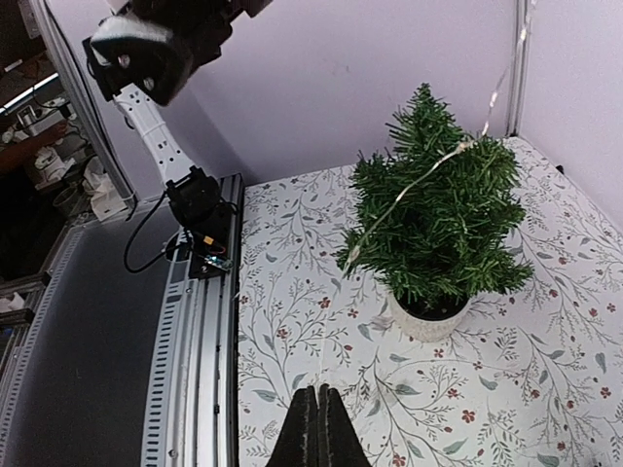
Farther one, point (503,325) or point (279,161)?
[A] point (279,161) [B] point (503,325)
A
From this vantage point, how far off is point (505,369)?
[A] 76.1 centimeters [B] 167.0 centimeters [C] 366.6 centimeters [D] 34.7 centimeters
D
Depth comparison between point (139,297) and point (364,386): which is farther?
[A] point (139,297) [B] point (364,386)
A
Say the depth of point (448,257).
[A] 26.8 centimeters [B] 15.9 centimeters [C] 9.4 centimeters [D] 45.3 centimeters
A
